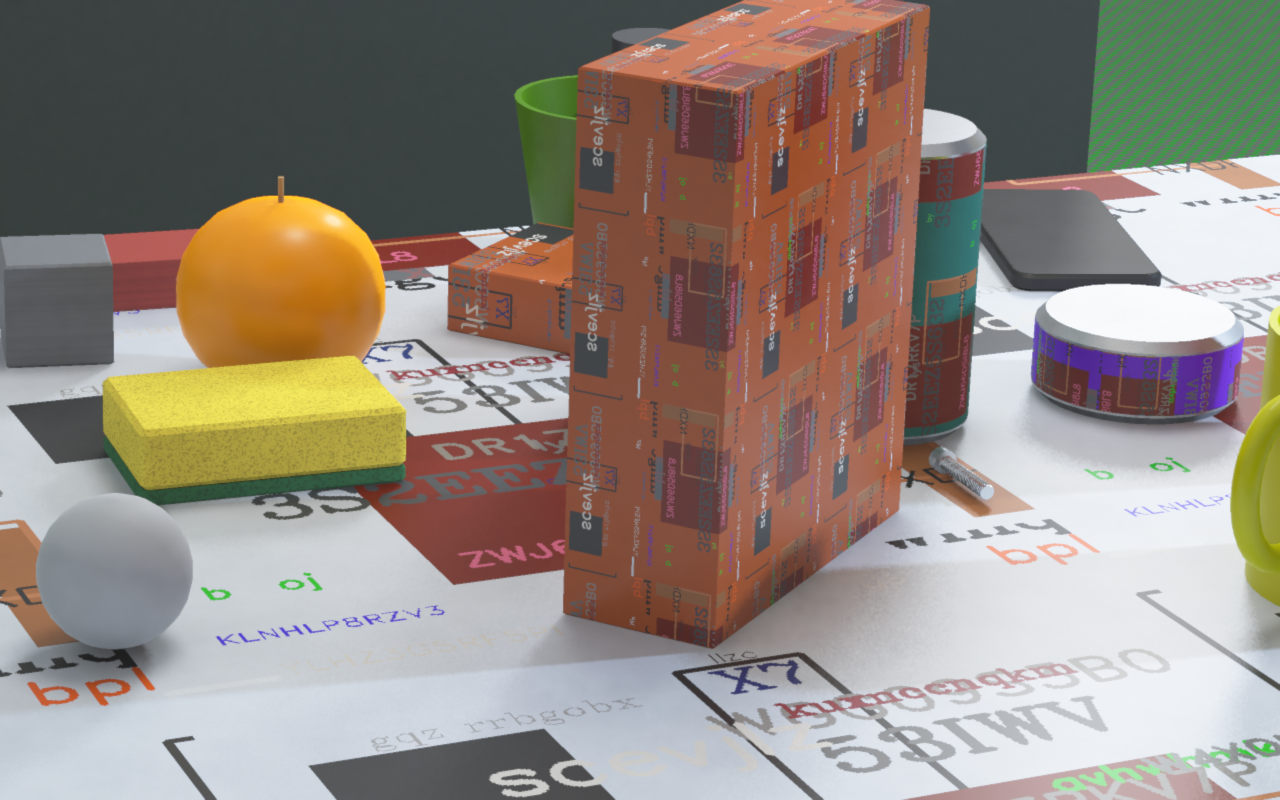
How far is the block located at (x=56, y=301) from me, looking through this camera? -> The block located at (x=56, y=301) is at a depth of 1.42 metres.
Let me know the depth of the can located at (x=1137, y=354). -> The range from the camera to the can located at (x=1137, y=354) is 1.40 metres.
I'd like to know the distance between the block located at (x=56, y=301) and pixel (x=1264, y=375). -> The distance of the block located at (x=56, y=301) from pixel (x=1264, y=375) is about 0.50 metres.
